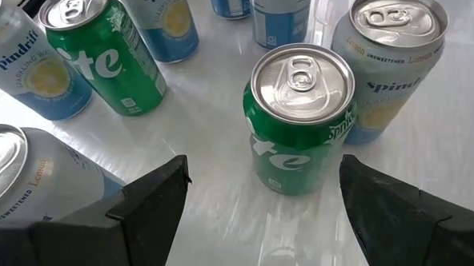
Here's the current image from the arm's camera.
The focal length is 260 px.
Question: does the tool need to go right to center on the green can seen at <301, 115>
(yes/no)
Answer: yes

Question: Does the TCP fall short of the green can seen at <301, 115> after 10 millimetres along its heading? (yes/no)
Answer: yes

